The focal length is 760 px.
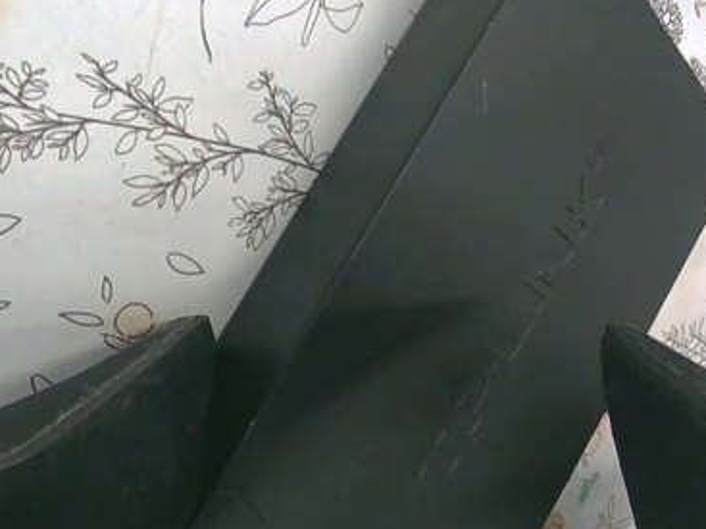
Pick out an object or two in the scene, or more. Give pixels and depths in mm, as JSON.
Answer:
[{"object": "switch", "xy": [466, 279], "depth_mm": 153}]

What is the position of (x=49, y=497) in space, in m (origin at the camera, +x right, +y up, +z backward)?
(-0.034, -0.026, -0.087)

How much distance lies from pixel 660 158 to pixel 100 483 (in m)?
0.141

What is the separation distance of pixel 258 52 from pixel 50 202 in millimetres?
47

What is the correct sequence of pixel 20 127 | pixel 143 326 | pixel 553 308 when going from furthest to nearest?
pixel 553 308, pixel 143 326, pixel 20 127

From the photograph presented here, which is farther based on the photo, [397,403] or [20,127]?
[397,403]

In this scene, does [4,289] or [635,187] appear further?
[635,187]

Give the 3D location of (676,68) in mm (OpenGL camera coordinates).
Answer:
(76, 46, -170)

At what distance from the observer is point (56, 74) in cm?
12.8

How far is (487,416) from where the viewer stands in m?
0.168

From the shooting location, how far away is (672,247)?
0.187m

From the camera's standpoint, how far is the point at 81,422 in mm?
95

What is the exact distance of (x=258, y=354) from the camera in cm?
14.5

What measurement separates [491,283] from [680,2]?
116 mm

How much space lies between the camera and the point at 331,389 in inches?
5.65

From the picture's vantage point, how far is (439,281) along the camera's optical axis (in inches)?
5.90

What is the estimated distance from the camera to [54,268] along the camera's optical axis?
13.7 cm

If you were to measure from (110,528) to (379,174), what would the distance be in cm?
7.6
